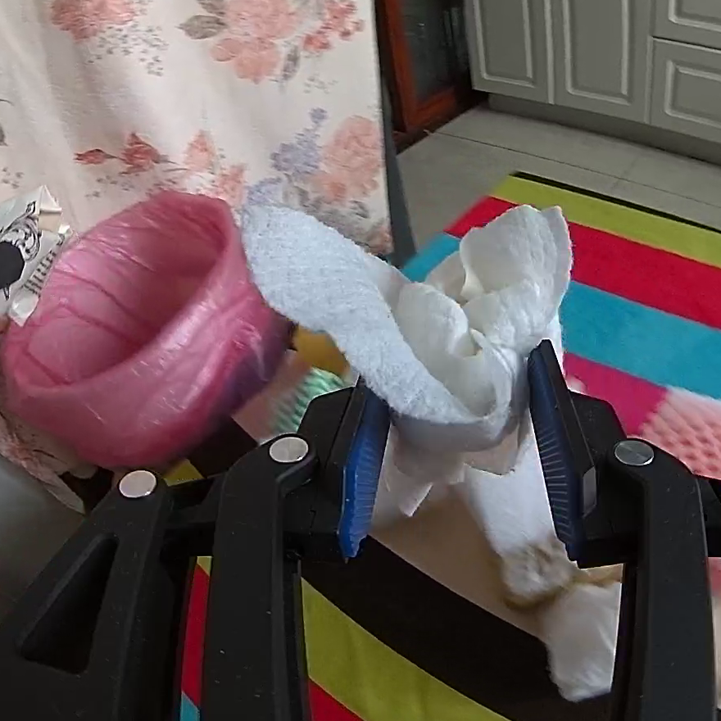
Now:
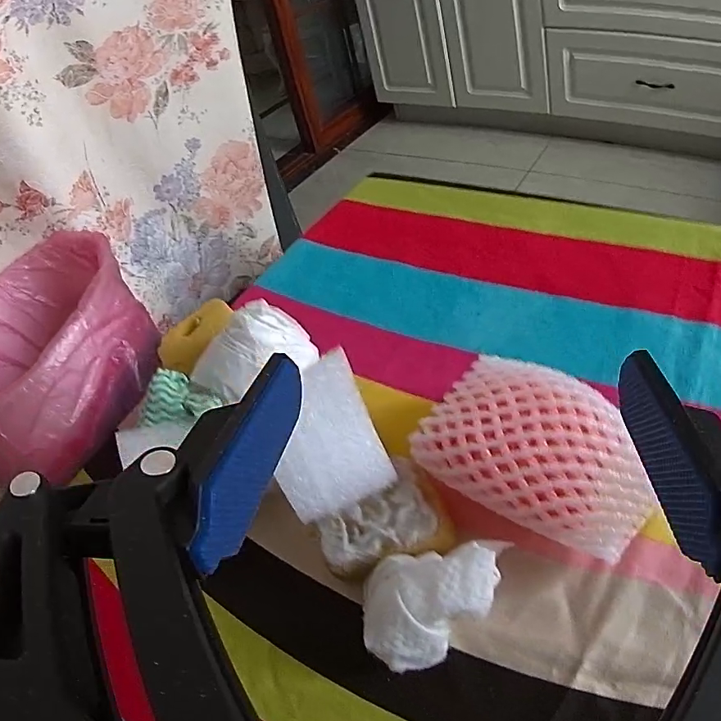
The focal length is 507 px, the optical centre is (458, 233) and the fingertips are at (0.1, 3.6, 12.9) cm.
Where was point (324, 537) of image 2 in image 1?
[506, 565]
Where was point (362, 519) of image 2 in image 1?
[550, 549]
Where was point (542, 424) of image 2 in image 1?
out of view
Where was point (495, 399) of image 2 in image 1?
[696, 435]
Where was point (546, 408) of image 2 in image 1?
out of view
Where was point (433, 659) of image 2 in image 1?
[610, 686]
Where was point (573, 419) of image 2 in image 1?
out of view
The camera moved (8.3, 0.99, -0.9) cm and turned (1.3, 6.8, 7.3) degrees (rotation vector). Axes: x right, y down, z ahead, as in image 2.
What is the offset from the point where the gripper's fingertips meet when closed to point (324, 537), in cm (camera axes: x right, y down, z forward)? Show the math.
In image 1: (506, 565)
Lens distortion: too large to triangulate
Depth by eye ≈ 20.6 cm
Right of the camera ≈ -6.5 cm
Down from the camera ≈ 14.6 cm
Offset = (right, down, depth) - fingertips = (-6.5, 14.6, 20.6) - (0.1, 3.6, 12.9) = (-6.6, 11.0, 7.7) cm
Is that point where the fingertips would close? no
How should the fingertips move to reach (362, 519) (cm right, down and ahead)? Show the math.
In image 1: (550, 549)
Lens distortion: too large to triangulate
Depth by eye ≈ 21.1 cm
Right of the camera ≈ -4.6 cm
Down from the camera ≈ 13.7 cm
Offset = (right, down, depth) - fingertips = (-4.6, 13.7, 21.1) - (0.1, 3.6, 12.9) = (-4.7, 10.1, 8.2) cm
Is that point where the fingertips would close? no
